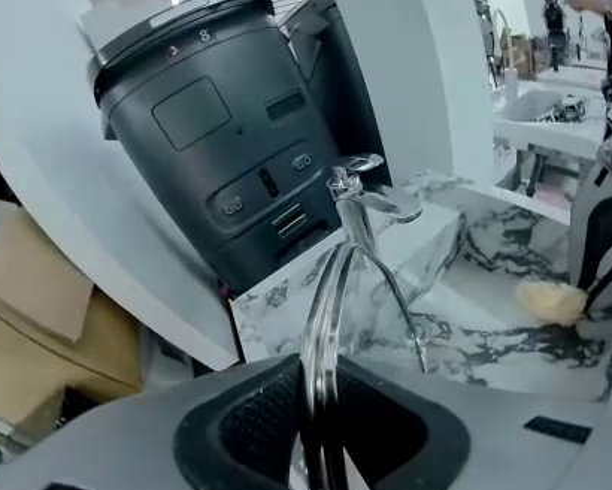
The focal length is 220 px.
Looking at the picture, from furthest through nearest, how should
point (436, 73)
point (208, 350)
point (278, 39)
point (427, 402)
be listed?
1. point (208, 350)
2. point (278, 39)
3. point (436, 73)
4. point (427, 402)

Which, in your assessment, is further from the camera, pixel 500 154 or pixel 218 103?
pixel 500 154

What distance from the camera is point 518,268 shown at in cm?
30.1

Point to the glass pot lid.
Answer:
[326,315]

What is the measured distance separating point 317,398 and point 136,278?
602 millimetres

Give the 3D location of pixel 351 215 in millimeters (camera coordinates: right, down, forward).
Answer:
(57, -37, 279)

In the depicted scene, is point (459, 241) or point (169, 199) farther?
point (169, 199)

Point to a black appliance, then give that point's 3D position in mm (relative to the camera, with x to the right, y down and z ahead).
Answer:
(224,136), at (-206, -274, 522)

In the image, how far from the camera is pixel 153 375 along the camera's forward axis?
2.341ft

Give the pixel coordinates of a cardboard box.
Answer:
[30,302]

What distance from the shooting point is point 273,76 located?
20.47 inches

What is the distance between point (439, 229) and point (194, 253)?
958 millimetres

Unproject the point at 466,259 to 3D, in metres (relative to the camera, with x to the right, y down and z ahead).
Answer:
(0.339, 0.030, 0.415)

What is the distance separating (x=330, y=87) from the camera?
0.84m

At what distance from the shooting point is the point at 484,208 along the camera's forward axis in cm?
31.5

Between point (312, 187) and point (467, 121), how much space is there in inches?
18.05

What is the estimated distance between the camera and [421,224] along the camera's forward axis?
0.37 m

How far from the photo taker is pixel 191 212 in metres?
0.58

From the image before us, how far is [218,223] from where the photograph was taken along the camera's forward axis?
2.004ft

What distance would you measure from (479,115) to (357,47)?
1.174 ft
